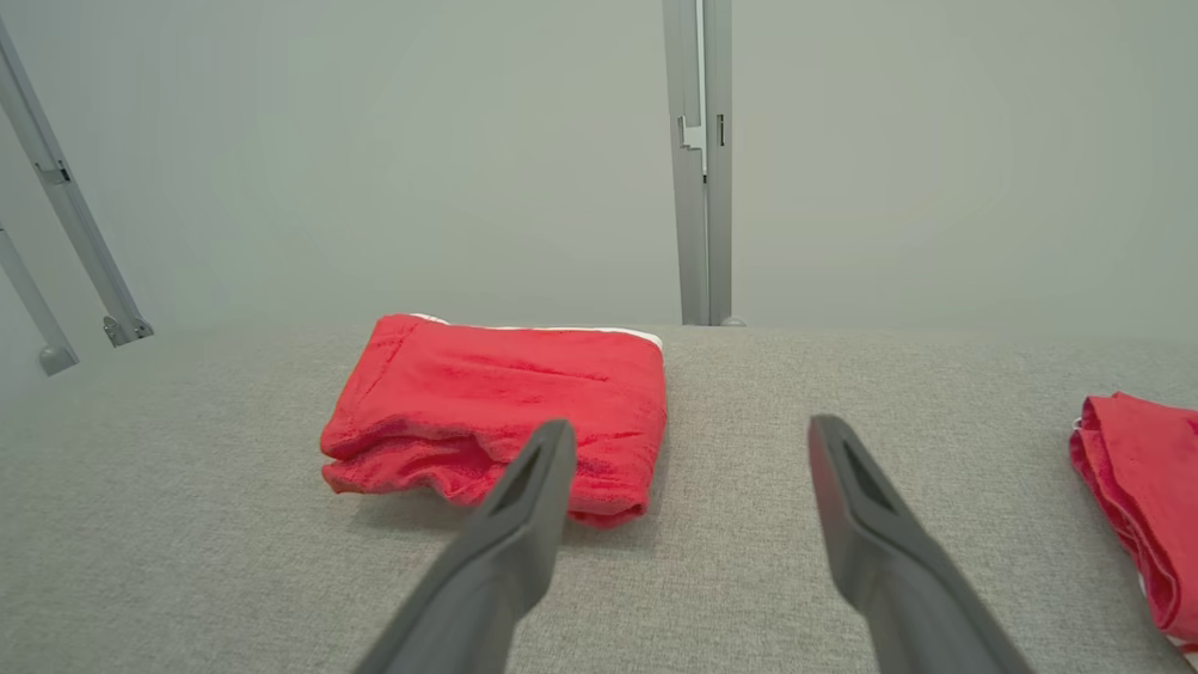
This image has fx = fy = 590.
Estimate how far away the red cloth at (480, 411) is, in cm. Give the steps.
True span ≈ 16.2 cm
Endpoints: (341, 393), (661, 435)
Span in the image = √((661 − 341)² + (435 − 393)²) = 323 px
Depth = focal length × true span / span in the image = 590 × 16.2 / 323 = 29.6 cm
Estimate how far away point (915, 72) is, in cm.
63.3
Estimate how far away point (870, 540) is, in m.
0.081
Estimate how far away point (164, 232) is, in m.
0.927
